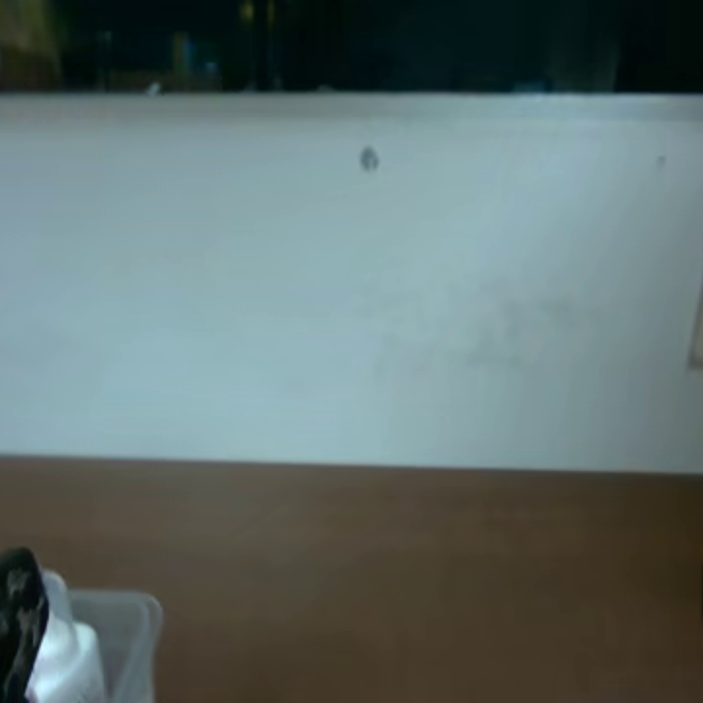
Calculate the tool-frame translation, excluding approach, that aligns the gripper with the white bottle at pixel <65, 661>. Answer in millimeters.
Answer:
Move 141 millimeters left and 199 millimeters down.
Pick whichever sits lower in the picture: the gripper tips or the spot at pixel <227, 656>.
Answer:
In the picture, the spot at pixel <227, 656> appears lower than the gripper tips.
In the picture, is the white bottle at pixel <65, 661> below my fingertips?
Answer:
Yes.
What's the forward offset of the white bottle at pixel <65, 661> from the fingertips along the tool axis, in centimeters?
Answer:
About 14.7 centimeters.
